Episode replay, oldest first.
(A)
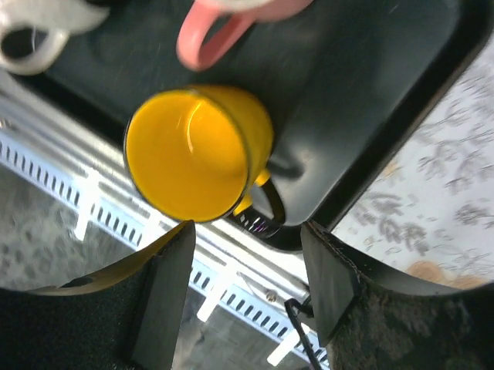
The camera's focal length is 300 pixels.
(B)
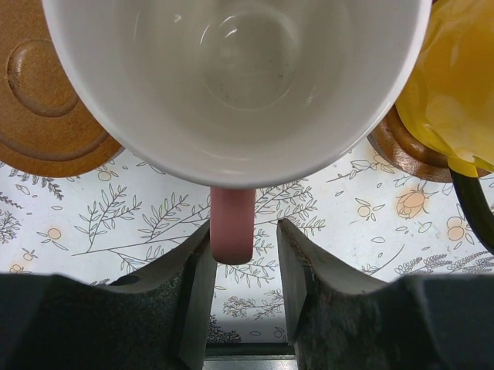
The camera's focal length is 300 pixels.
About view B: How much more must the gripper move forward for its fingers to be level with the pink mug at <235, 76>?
about 5.6 cm
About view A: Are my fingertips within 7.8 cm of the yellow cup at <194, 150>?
no
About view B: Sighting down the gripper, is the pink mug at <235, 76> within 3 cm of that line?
no
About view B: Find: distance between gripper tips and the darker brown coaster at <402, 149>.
about 10.1 cm
